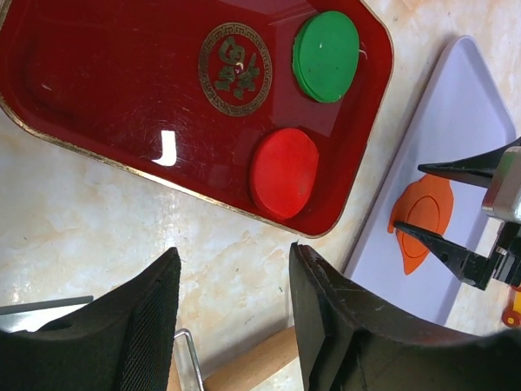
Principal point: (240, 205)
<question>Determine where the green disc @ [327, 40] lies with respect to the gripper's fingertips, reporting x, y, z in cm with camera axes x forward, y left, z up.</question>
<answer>[11.2, -6.1, 13.5]</answer>
